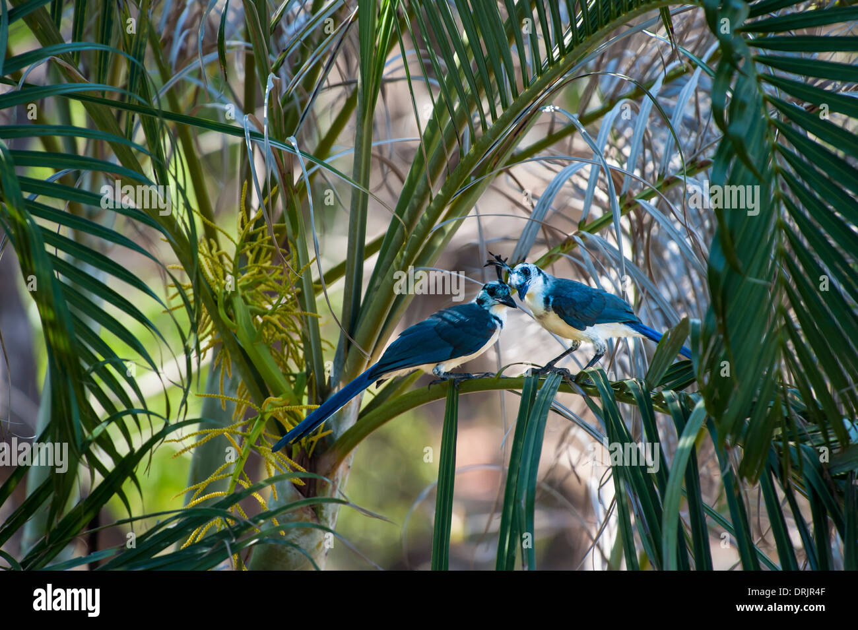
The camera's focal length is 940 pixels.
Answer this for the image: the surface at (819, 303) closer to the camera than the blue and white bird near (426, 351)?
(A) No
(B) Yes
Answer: (B)
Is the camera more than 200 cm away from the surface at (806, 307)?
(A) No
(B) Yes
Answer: (A)
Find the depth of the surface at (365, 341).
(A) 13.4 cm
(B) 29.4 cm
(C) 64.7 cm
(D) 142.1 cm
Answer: (D)
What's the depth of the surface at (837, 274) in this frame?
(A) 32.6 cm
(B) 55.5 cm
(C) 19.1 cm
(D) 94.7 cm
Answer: (D)
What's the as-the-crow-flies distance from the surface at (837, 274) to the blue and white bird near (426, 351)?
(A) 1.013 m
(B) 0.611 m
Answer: (B)
